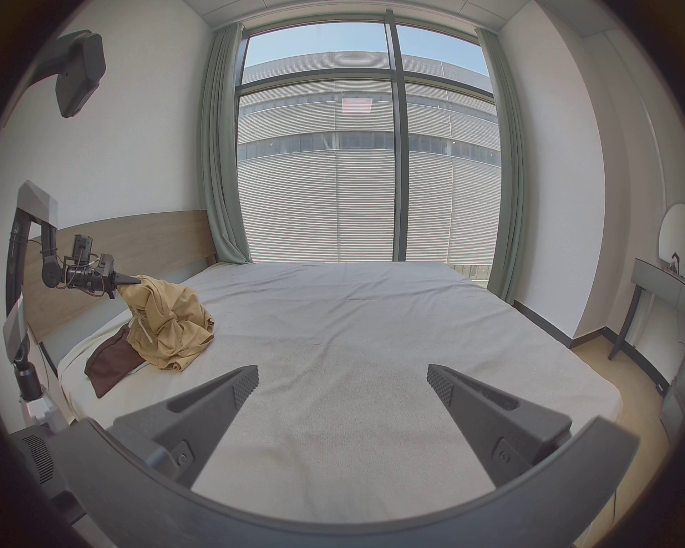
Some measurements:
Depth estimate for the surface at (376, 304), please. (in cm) Estimated at 76.4 cm.
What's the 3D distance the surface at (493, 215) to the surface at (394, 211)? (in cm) It comes to 94.0 cm.
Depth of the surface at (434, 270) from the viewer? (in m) Its depth is about 1.201 m.
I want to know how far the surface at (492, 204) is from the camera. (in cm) 131.7 cm, roughly.
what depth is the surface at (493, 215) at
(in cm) Approximately 134.4 cm.
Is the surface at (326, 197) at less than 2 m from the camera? yes
